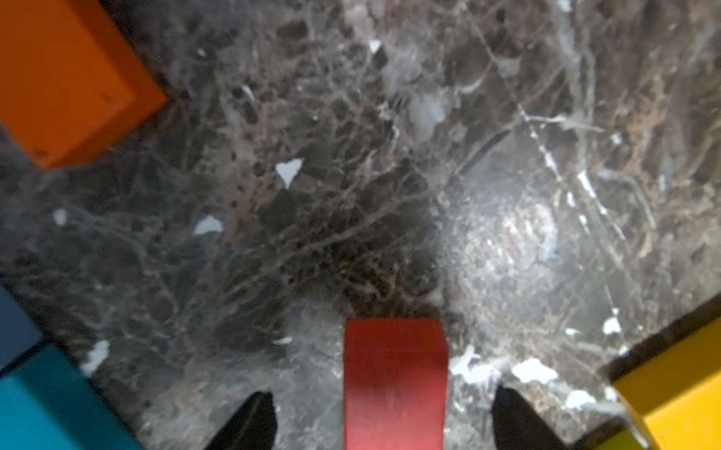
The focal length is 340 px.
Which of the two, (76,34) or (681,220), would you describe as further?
(681,220)

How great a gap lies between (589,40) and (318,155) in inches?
3.05

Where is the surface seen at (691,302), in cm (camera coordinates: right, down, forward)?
(10.4, 2.3, 10.3)

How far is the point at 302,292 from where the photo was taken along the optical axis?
10.7 centimetres

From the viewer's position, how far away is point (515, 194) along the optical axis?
3.79 inches

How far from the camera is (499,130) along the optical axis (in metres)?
0.092

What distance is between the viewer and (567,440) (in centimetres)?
11.9

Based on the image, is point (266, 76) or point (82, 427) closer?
point (266, 76)

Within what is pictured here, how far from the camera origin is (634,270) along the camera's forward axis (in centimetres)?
10.1

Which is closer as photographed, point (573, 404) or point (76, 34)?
point (76, 34)

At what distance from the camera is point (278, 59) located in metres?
0.089

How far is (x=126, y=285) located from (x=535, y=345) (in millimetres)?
128

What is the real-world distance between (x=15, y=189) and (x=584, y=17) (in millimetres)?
159

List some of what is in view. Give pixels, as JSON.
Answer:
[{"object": "short red block", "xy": [392, 417]}]

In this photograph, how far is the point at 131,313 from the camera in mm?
110

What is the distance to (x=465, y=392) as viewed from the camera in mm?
115

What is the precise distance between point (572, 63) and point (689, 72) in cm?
3.2

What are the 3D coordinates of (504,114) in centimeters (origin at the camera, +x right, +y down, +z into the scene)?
(4.0, -2.9, 9.1)
